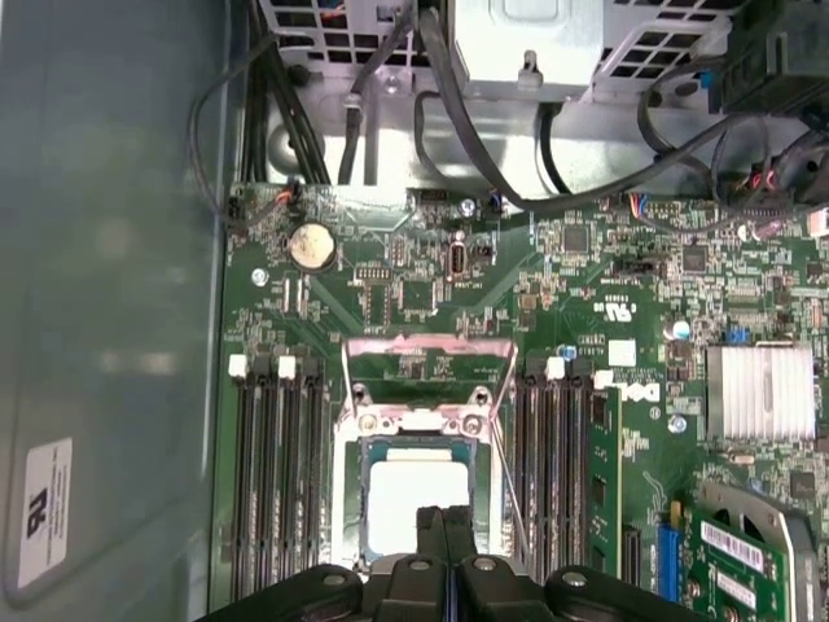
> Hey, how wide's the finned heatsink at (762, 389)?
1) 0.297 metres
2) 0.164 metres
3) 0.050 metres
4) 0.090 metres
3)
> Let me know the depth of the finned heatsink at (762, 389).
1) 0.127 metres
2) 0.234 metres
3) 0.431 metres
2)
